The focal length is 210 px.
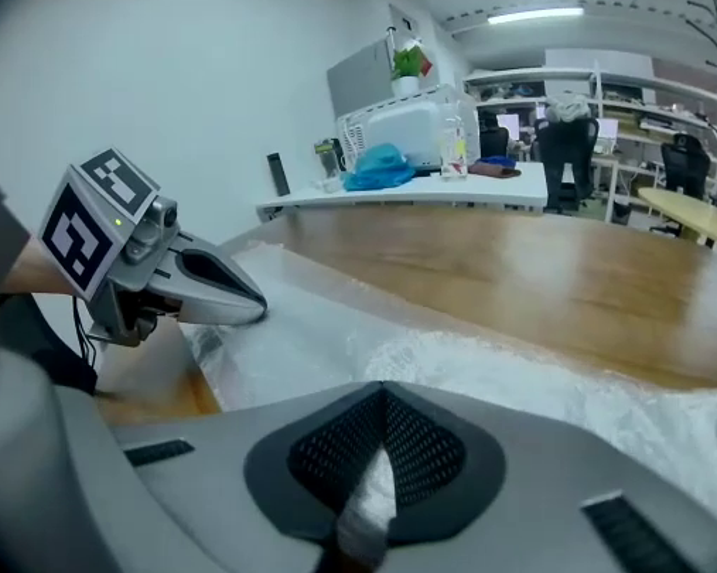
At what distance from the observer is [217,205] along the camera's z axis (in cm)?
87.8

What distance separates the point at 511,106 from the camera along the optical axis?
1.682 metres

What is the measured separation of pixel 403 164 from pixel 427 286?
1.656ft

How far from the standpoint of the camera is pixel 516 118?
1.604 m

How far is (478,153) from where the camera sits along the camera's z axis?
611 mm

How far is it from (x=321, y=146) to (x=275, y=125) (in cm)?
63.4

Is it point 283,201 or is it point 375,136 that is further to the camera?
point 283,201

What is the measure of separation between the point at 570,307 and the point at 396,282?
0.149m

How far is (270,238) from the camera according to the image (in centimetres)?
45.6

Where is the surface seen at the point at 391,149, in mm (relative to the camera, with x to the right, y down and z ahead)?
(88, -396, 538)

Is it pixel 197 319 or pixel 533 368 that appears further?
pixel 197 319

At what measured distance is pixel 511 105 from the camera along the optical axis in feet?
5.455

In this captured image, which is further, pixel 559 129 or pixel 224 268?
pixel 559 129

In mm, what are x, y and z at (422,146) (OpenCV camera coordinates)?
(174, -396, 510)

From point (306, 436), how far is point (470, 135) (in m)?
0.789

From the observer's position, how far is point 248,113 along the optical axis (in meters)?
0.809

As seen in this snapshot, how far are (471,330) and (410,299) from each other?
0.057m

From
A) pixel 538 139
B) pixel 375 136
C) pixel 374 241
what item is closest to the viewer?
pixel 374 241

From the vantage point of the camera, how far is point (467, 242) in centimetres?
22.7

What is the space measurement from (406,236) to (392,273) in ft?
0.296

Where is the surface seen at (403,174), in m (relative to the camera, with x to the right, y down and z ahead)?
(0.117, -0.299, 0.515)

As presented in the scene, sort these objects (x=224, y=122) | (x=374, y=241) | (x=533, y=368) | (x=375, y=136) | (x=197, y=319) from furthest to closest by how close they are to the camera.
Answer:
(x=224, y=122), (x=375, y=136), (x=374, y=241), (x=197, y=319), (x=533, y=368)

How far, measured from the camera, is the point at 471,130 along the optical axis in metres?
0.525
